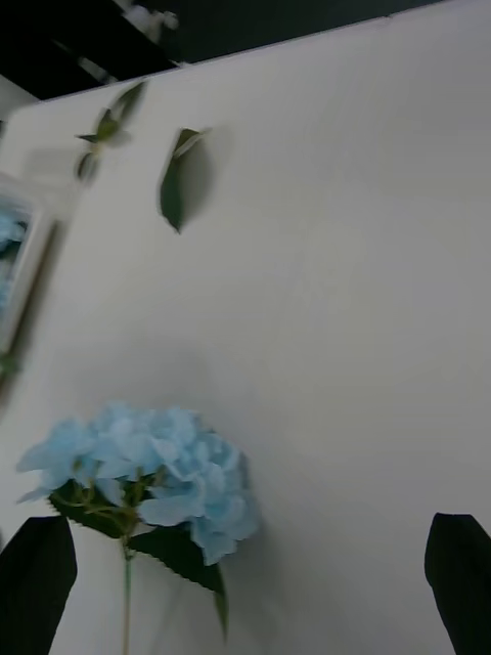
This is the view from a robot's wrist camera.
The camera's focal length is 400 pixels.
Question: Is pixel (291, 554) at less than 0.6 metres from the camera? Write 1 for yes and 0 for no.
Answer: 1

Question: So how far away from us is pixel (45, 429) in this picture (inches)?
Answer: 20.0 inches

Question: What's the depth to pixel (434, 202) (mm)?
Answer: 258 millimetres

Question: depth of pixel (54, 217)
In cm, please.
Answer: 61.7 centimetres

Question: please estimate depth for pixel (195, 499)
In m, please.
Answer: 0.275 metres

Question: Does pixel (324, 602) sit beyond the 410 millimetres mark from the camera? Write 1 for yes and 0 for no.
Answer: 0

